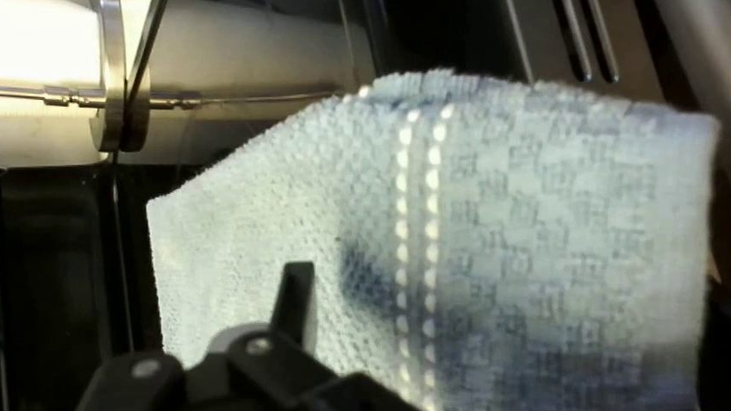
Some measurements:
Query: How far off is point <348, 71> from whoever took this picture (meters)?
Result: 0.198
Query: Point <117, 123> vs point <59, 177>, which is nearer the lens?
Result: point <117, 123>
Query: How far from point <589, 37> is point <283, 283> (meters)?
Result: 0.145
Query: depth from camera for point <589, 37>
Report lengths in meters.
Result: 0.221
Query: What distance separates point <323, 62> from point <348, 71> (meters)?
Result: 0.019
